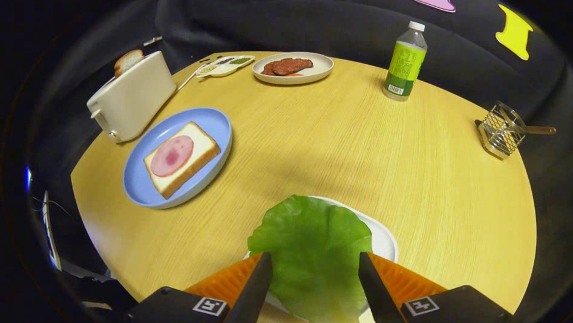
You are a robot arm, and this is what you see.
Operator: what's the real distance the small divided dish at x=226, y=65 to the white tray at x=385, y=239
(A) 50 inches (B) 12 inches (C) 25 inches (D) 99 inches
Robot: C
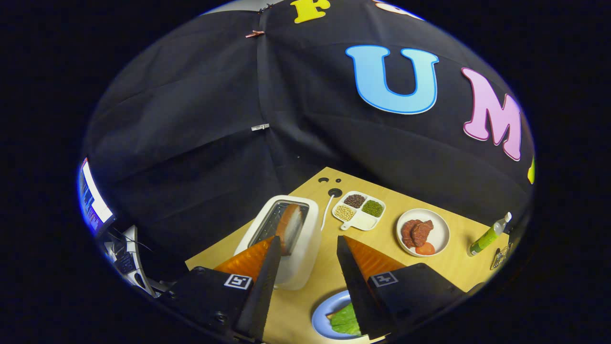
Operator: what's the real distance the spot at pixel x=224, y=144 to the spot at pixel x=256, y=171
(A) 11 inches (B) 5 inches (C) 1 inch (D) 3 inches
Robot: A
